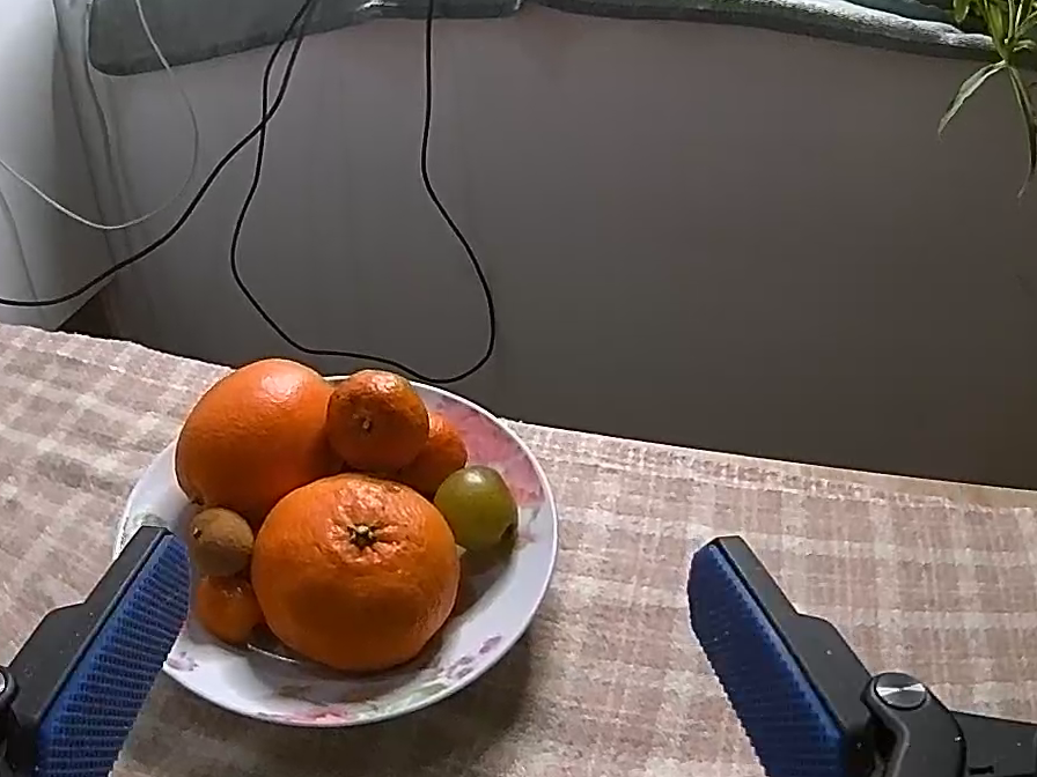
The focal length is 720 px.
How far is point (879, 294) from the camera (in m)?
0.522
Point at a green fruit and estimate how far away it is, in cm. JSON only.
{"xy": [477, 503], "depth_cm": 26.4}
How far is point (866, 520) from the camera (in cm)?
29.3
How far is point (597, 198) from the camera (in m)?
0.559
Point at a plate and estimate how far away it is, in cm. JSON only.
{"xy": [258, 686], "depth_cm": 22.1}
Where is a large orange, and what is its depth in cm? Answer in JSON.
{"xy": [355, 570], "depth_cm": 22.2}
